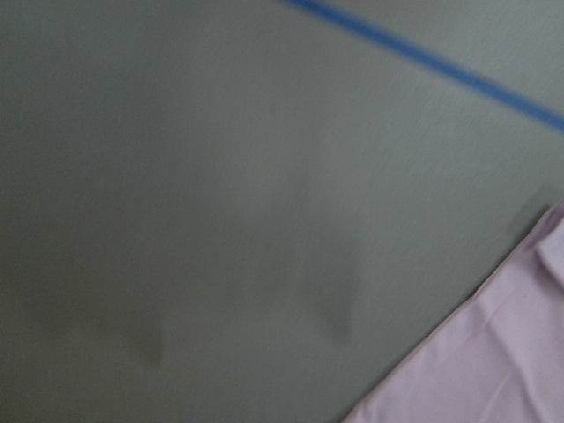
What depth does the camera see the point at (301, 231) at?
0.211 meters
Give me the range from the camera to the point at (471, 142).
0.223 meters
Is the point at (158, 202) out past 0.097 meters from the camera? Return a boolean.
true
